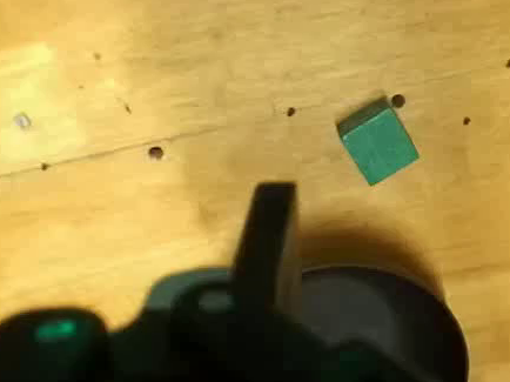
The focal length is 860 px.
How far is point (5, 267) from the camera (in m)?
0.55
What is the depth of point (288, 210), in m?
0.14
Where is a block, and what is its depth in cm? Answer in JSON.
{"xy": [383, 146], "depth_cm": 54.1}
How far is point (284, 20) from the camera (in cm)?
52.9
